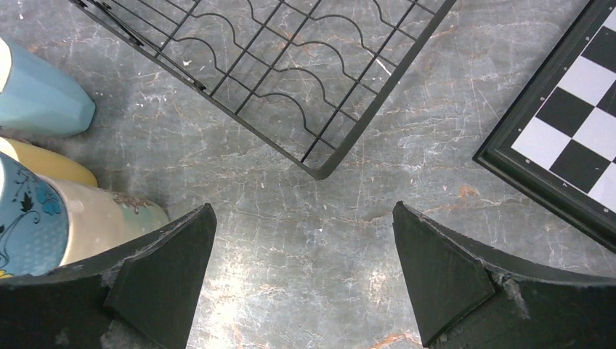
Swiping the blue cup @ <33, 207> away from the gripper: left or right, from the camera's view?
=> Left
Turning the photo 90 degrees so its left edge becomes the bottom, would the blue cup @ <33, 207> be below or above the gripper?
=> Below
